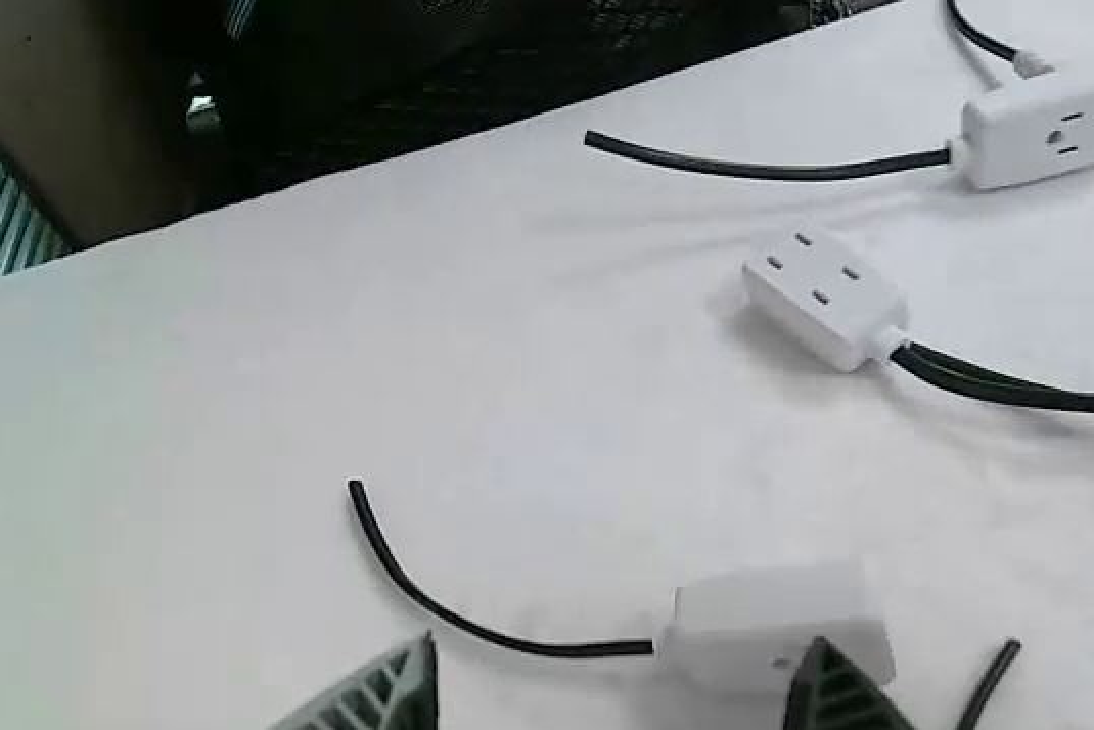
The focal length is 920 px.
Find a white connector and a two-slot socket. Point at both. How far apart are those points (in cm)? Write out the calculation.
White connector: at (1058, 121), depth ≈ 30.8 cm
Two-slot socket: at (849, 272), depth ≈ 29.0 cm
Offset across the image ≈ 9.4 cm
Depth offset = 30.8 − 29.0 = 1.8 cm
Total distance = √(offset across the image² + depth offset²) = √(9.4² + 1.8²) = 9.6 cm
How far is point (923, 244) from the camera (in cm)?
32.1
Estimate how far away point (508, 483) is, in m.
0.30
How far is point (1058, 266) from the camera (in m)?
0.30
